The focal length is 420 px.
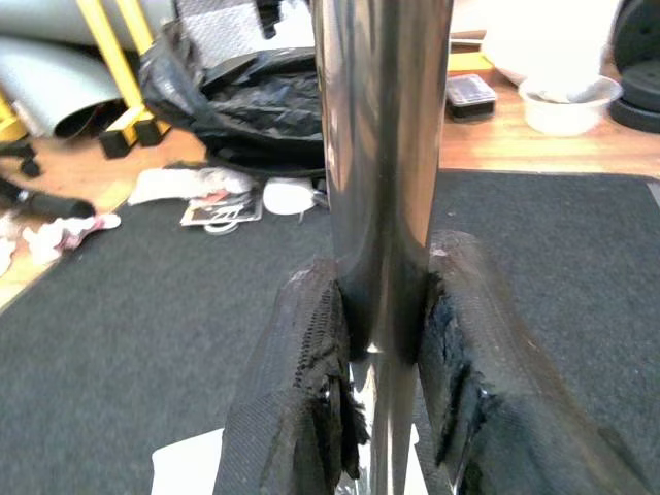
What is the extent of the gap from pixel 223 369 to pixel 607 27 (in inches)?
37.08

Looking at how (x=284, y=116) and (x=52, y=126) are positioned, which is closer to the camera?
(x=284, y=116)

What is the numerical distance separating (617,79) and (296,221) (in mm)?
706

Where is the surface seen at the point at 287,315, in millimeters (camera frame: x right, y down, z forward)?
(-7, 12, 71)

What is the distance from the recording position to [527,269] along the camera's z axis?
1.670 feet

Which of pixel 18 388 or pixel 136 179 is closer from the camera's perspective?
pixel 18 388

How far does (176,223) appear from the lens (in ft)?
2.341

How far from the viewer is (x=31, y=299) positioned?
0.620 metres

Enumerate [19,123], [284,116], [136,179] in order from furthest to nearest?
[19,123] → [136,179] → [284,116]

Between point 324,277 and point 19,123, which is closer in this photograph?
point 324,277

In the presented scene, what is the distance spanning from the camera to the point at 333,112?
6.4 cm

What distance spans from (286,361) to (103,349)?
543 mm

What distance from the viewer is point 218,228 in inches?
26.49

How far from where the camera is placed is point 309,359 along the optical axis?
2.46 inches

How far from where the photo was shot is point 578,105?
2.428 ft

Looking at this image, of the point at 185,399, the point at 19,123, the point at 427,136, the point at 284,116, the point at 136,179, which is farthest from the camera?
the point at 19,123

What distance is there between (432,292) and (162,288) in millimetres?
572

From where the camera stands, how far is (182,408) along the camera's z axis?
433mm

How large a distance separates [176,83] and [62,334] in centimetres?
39.2

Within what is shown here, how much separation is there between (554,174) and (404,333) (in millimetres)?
676

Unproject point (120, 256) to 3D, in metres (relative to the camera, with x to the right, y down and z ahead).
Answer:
(-0.335, 0.023, 0.667)

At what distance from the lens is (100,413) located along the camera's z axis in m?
0.444

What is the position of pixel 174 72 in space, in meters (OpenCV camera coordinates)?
(-0.237, -0.260, 0.640)
